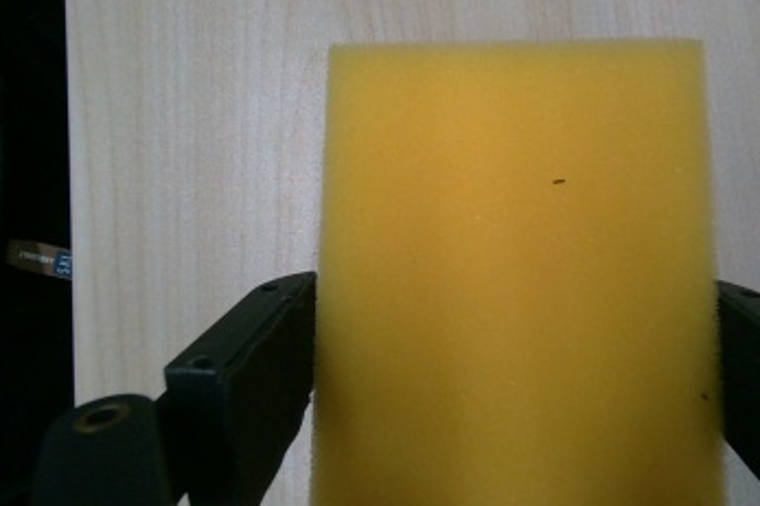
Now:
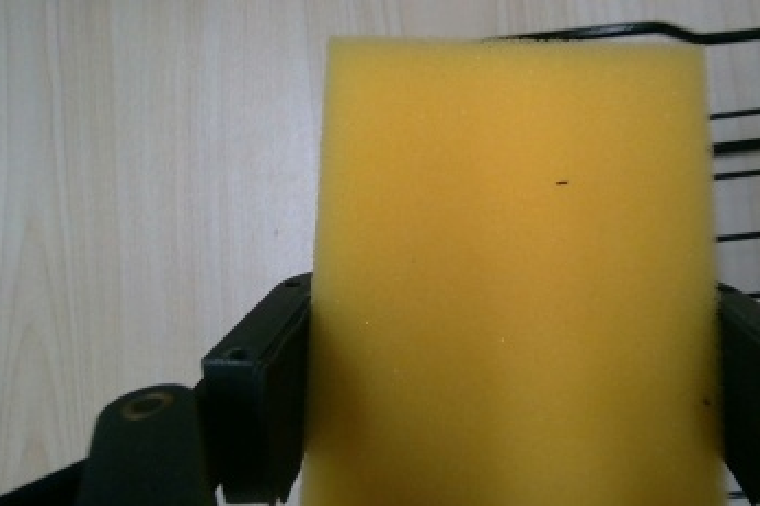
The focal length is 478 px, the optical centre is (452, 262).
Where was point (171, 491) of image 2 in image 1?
on the gripper
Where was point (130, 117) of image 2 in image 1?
out of view
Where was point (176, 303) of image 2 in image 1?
[538, 25]
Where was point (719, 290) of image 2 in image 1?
on the gripper
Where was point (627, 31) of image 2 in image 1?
out of view
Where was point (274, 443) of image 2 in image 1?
on the gripper
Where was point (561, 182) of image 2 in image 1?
moved
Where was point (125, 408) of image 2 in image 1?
on the gripper
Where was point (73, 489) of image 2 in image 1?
on the gripper
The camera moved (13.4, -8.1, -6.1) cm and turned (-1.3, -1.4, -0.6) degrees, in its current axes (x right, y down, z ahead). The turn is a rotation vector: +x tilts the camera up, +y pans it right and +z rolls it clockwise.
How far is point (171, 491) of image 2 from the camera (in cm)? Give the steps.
Match in image 1: it moves with the camera, so can't triangulate
Depth by eye ≈ 4.8 cm
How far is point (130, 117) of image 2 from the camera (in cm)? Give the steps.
Match in image 1: out of view, so can't triangulate
Depth by eye ≈ 19.3 cm
